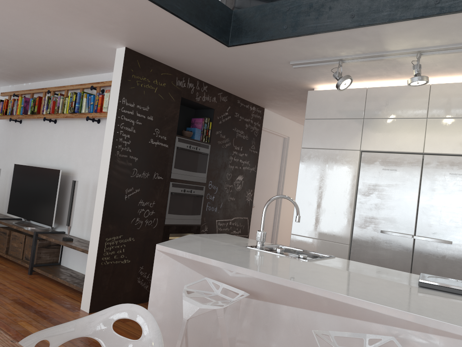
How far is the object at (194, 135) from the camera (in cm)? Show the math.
Opposite edges: (186, 130), (201, 130)
Real span ≈ 17.2 cm
Span in pixels = 201 − 186 = 15 px
Focal length ≈ 400 px
Distance = focal length × real span ÷ span in pixels = 400 × 17.2 ÷ 15 = 458.7 cm
